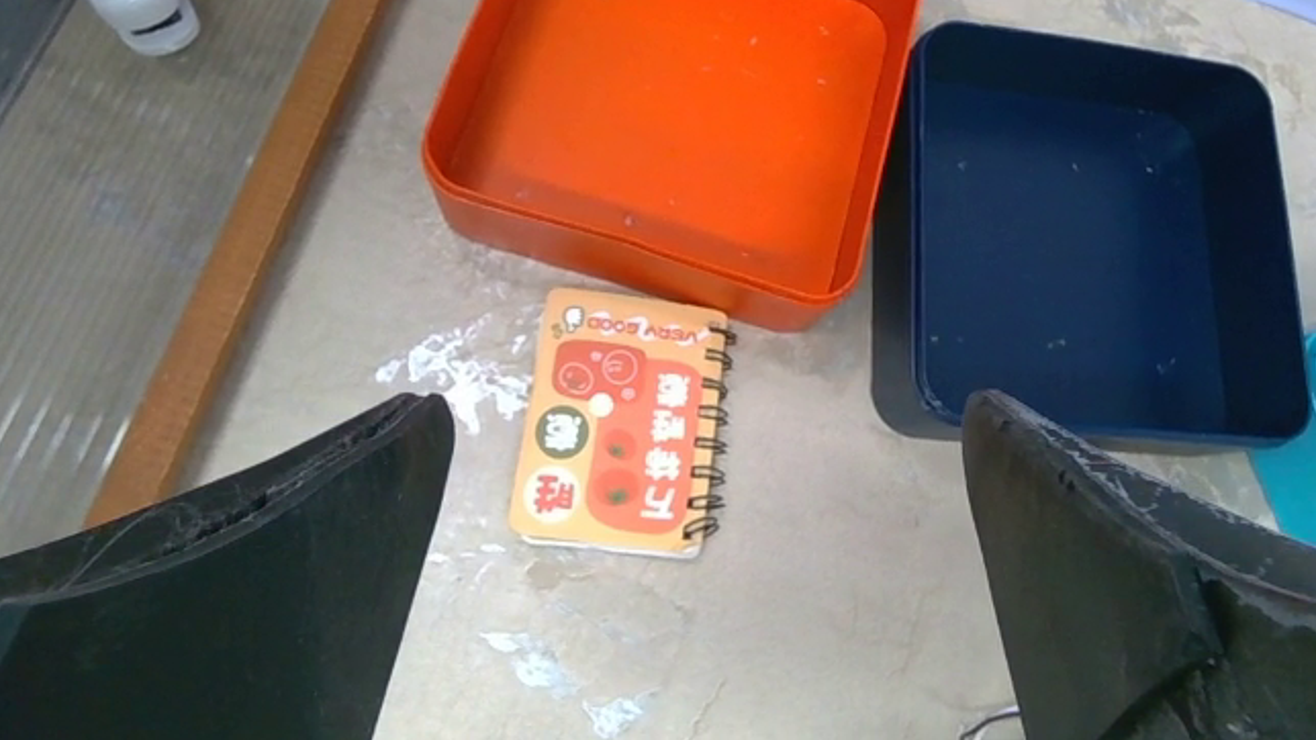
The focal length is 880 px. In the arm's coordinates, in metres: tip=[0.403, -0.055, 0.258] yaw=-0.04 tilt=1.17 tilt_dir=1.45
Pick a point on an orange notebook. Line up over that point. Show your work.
Orange notebook: at (618, 479)
Where the gripper would land: (622, 503)
Error right in the picture ≈ -0.002 m
Error up in the picture ≈ 0.009 m
Picture right, in the arm's axes = (cos(yaw), sin(yaw)) = (cos(-0.04), sin(-0.04)) = (0.999, -0.040)
Picture up, in the arm's axes = (-sin(yaw), cos(yaw)) = (0.040, 0.999)
Move = error right × picture right + error up × picture up = -0.002 × (0.999, -0.040) + 0.009 × (0.040, 0.999) = (-0.002, 0.009) m
New position = tip + move = (0.403, -0.055) + (-0.002, 0.009) = (0.401, -0.046) m
Length of the move = √((-0.002)² + 0.009²) = 0.009 m
Lined up already (within 0.02 m)? 0.009 < 0.02, so yes
